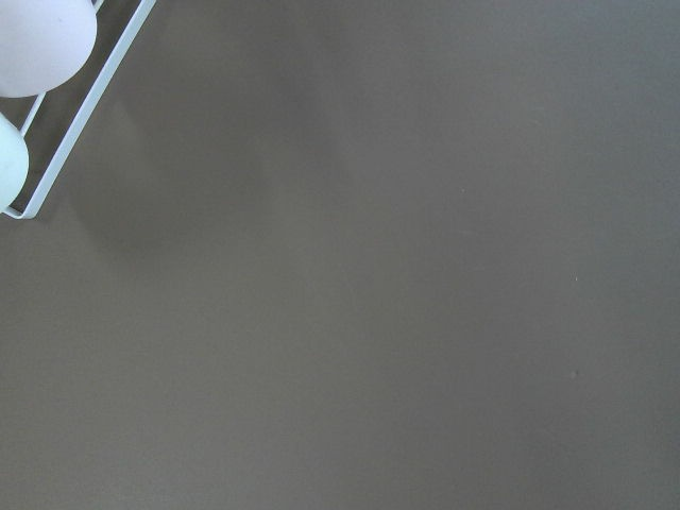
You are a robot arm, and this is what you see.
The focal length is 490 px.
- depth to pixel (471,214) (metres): 0.346
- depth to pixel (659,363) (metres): 0.350
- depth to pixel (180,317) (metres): 0.331
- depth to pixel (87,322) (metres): 0.327
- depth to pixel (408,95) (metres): 0.348
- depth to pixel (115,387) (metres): 0.326
